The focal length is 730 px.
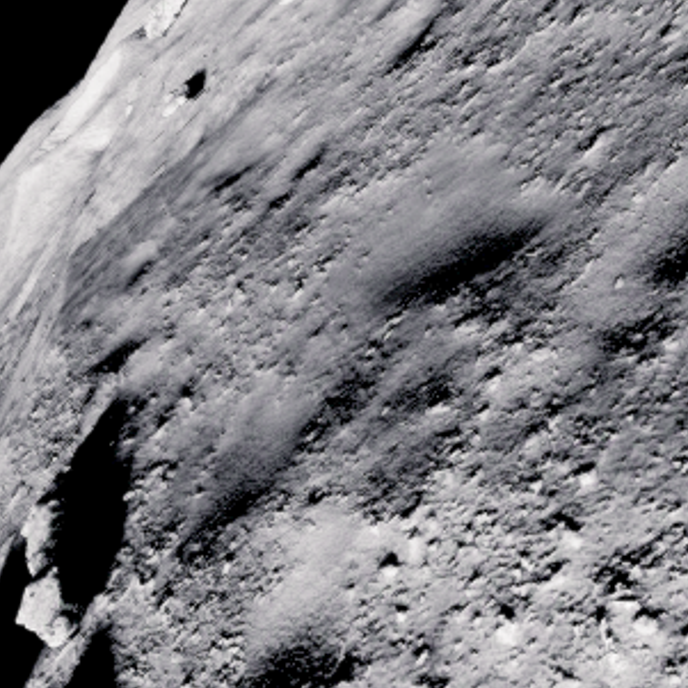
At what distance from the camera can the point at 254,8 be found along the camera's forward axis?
1044cm

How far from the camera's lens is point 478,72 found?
5.01 m

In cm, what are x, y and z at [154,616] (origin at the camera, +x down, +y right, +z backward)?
(135, -93, -439)

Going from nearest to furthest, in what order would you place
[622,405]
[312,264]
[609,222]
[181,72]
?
[622,405] < [609,222] < [312,264] < [181,72]

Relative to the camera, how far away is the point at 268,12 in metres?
9.82

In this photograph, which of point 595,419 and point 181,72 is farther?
point 181,72

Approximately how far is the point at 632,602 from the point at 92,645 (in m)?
3.43

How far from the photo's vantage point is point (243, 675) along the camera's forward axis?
357 cm

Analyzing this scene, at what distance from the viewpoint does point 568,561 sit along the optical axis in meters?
2.46

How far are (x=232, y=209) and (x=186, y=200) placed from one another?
4.15 feet

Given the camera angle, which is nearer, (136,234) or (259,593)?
(259,593)

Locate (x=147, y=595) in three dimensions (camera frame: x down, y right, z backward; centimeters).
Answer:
(129, -101, -455)

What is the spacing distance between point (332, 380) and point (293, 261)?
1.53 m

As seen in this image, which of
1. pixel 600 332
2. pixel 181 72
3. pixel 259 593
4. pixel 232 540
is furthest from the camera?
pixel 181 72

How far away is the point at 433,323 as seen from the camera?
3.75m

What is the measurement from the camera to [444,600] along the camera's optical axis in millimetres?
2820

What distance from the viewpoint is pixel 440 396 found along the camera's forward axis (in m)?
3.39

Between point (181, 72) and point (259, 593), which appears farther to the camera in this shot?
point (181, 72)

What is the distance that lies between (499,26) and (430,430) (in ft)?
11.0

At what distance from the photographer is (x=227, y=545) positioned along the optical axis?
13.6ft

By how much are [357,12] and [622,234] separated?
549 cm

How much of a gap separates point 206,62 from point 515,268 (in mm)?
8712

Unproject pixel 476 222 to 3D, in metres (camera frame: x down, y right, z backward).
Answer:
(-0.68, 0.73, -3.94)
